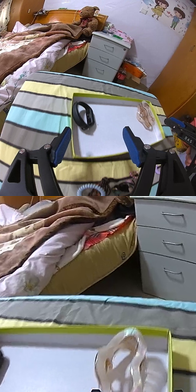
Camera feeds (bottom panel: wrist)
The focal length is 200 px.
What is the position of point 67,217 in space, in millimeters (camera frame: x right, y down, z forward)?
(-147, -350, 875)

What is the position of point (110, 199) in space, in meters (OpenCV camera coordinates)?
(0.045, -0.534, 1.045)

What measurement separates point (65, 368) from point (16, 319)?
6.59 inches

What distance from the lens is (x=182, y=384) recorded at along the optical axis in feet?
0.602

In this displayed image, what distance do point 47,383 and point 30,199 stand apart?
7.270ft

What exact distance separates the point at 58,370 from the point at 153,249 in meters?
0.851

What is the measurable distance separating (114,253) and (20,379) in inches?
31.14

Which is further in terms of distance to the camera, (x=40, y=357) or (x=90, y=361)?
(x=40, y=357)

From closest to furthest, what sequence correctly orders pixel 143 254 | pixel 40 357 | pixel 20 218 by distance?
pixel 40 357 < pixel 143 254 < pixel 20 218

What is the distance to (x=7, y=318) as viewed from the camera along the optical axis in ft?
1.177

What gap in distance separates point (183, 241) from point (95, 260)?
0.395 m

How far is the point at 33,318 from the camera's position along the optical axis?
336mm

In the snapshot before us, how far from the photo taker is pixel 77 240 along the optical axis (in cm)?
89.0

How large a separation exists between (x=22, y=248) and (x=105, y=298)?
2.343 ft

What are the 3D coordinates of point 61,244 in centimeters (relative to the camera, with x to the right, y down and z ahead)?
(-15.0, -20.3, 80.0)

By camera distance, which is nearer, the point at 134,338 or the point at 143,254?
the point at 134,338

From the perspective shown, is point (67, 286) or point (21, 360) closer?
point (21, 360)

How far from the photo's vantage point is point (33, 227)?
3.579 ft

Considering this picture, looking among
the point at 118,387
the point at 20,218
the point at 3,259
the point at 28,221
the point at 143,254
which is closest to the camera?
the point at 118,387

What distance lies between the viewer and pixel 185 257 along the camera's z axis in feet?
2.810

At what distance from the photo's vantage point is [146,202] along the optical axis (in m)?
0.839

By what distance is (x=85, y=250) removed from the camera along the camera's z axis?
869mm

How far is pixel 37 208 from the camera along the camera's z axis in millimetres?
1673
